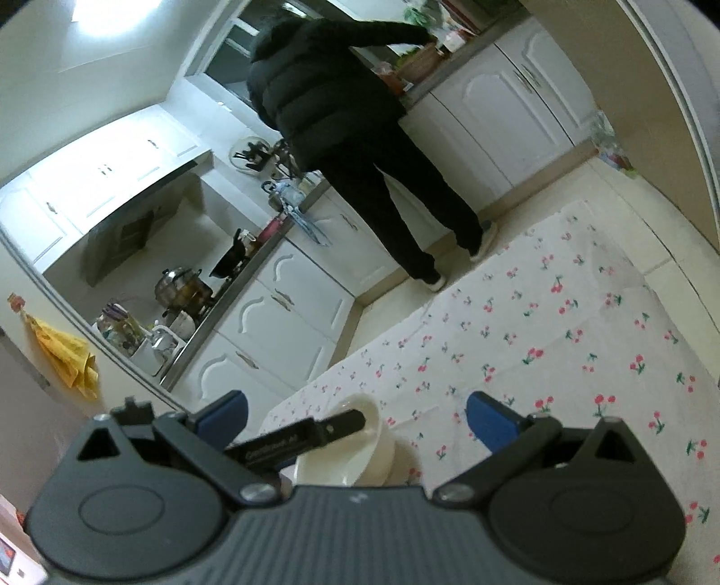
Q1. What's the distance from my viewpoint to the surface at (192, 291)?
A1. I'd say 1.51 meters.

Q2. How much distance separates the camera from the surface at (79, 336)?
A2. Close to 0.72 meters.

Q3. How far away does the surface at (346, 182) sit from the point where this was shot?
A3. 1.25 meters.

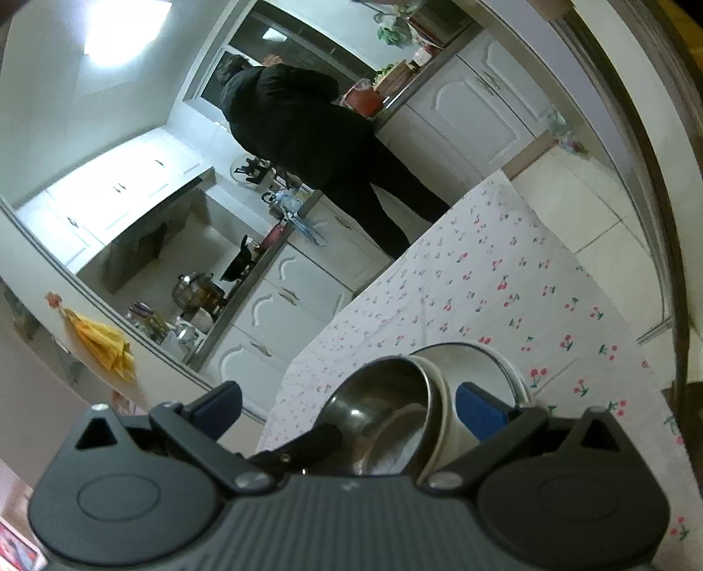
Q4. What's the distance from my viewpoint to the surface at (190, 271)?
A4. I'd say 1.96 meters.

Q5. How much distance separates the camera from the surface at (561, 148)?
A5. Close to 1.24 meters.

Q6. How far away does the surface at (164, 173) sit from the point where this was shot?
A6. 1.78 meters.

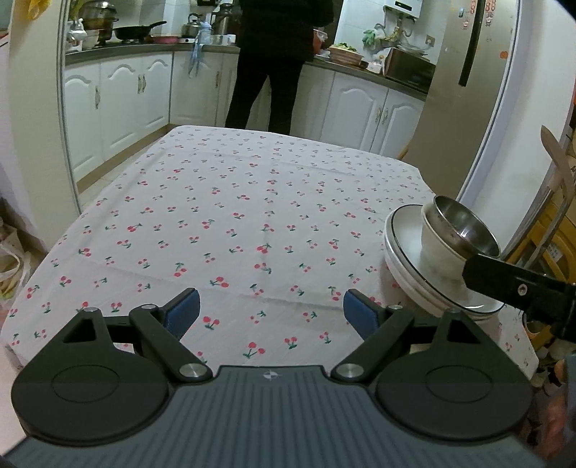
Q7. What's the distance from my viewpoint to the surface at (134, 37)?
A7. I'd say 1.19 meters.

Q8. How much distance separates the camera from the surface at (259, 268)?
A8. Close to 0.24 meters.

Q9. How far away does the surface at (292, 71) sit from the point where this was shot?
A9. 1.29 meters.

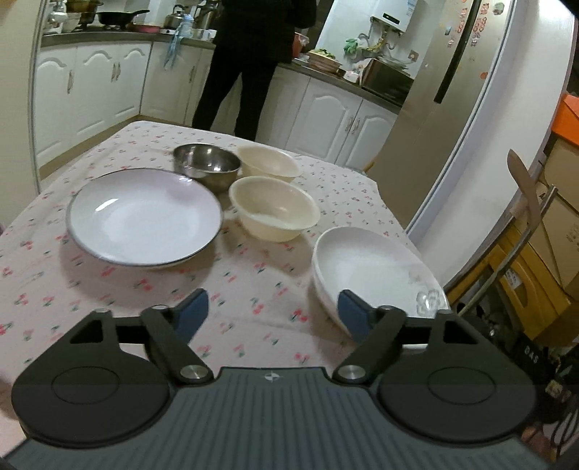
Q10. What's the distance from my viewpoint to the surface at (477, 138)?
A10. I'd say 0.49 meters.

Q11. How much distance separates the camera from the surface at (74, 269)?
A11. Close to 0.18 meters.

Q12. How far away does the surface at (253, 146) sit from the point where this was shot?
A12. 0.42 meters.

